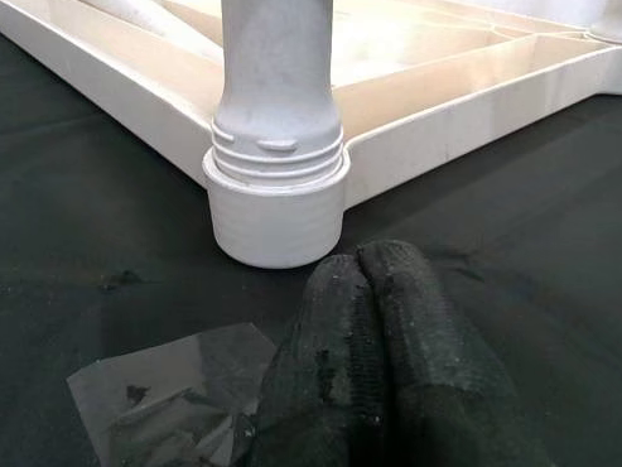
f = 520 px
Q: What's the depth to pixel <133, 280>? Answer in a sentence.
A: Seen from the camera, pixel <133, 280> lies at a depth of 0.202 m.
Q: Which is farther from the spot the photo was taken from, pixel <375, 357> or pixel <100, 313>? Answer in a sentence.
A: Of pixel <375, 357> and pixel <100, 313>, the more distant from the viewpoint is pixel <100, 313>.
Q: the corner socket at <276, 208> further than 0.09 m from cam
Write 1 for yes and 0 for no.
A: 1
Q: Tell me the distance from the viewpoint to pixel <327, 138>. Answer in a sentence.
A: The distance from the camera to pixel <327, 138> is 0.189 m.
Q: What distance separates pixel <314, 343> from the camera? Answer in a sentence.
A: Pixel <314, 343> lies at roughly 0.067 m from the camera.
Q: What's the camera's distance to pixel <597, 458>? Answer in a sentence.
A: From where the picture was taken, pixel <597, 458> is about 0.146 m away.
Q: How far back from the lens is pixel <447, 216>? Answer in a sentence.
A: The distance between the lens and pixel <447, 216> is 0.248 m.
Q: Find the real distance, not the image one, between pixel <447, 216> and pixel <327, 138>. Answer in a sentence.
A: The distance separating pixel <447, 216> and pixel <327, 138> is roughly 0.089 m.
